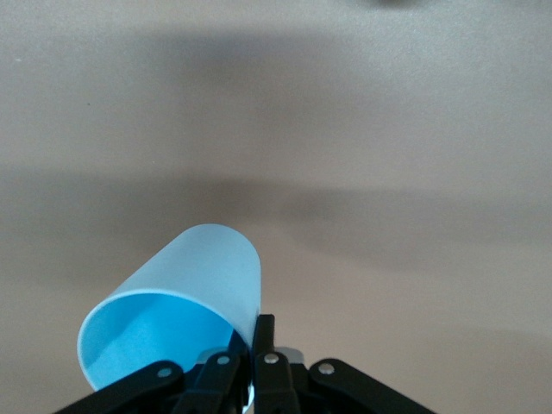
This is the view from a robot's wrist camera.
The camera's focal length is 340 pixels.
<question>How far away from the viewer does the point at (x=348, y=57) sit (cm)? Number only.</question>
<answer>22.5</answer>
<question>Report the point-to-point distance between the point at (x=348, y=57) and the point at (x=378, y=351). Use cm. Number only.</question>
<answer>28.2</answer>
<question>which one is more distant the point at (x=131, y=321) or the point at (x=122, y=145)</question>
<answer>point at (x=122, y=145)</answer>
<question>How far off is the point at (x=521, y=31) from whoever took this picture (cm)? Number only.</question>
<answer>20.6</answer>
